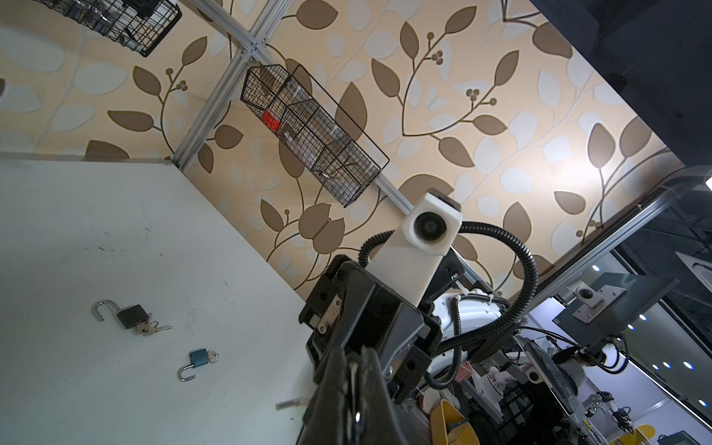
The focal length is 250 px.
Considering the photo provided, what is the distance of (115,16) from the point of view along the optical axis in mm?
313

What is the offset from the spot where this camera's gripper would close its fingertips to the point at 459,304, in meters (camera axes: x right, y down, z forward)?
(0.166, 0.072, 0.300)

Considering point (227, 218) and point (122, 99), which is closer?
point (122, 99)

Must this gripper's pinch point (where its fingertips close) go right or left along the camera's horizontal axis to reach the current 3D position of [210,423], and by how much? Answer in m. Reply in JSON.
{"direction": "left", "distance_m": 0.226}

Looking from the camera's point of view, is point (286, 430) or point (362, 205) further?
point (362, 205)

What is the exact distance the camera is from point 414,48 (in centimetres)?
65.2

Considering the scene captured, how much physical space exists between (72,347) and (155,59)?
1.787 feet

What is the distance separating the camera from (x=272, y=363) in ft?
1.748

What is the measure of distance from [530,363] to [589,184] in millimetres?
493

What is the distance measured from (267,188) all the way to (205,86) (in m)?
0.309

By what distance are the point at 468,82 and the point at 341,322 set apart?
702mm

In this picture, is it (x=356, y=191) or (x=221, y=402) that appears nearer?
(x=221, y=402)

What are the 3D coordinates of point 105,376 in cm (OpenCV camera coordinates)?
(-34.3, 19.7, 34.0)

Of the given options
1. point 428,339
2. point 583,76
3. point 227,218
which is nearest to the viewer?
point 428,339

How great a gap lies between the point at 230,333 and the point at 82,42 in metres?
0.565

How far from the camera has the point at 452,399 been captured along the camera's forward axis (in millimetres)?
891

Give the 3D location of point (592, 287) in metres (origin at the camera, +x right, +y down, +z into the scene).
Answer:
(0.638, 0.164, 0.668)

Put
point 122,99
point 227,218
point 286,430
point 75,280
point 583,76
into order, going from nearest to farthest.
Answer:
point 75,280
point 286,430
point 122,99
point 583,76
point 227,218

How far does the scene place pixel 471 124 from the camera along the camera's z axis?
65.8cm

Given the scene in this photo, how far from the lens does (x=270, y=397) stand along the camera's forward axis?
0.482 m

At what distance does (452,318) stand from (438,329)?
7.82 inches

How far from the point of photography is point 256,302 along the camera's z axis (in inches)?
24.33

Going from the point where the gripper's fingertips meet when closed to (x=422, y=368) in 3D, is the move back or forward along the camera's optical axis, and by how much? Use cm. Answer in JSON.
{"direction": "forward", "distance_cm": 9.7}

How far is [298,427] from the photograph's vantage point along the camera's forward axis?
0.481 meters

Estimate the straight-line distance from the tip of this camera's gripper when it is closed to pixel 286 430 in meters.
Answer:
0.499

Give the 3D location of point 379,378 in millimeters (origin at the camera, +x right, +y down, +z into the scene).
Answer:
(7, 45, 76)

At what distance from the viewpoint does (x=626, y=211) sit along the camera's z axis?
62.0cm
